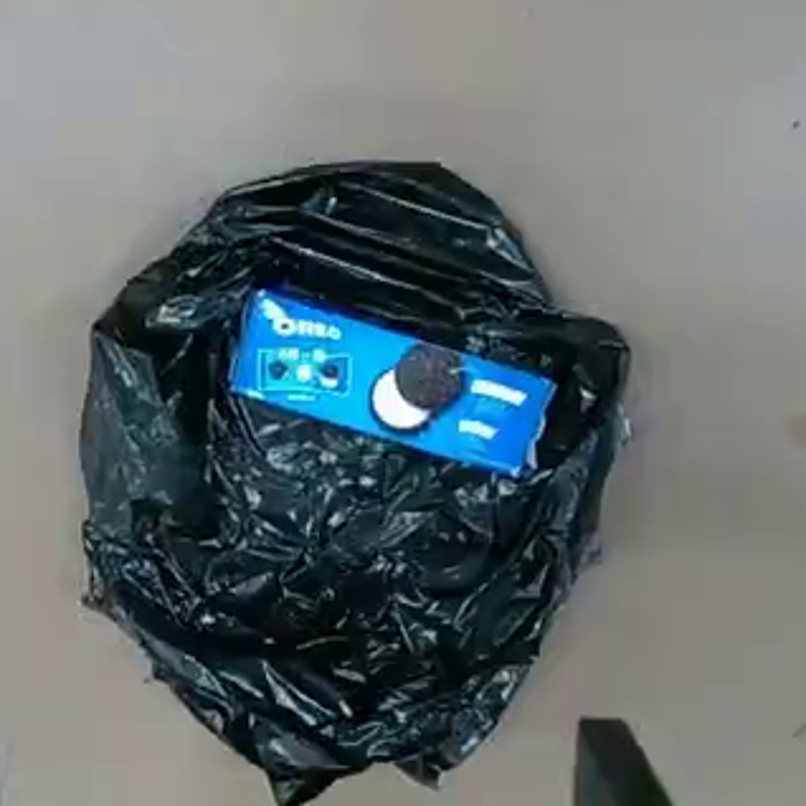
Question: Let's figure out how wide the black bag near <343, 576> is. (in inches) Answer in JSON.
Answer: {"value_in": 13.0}

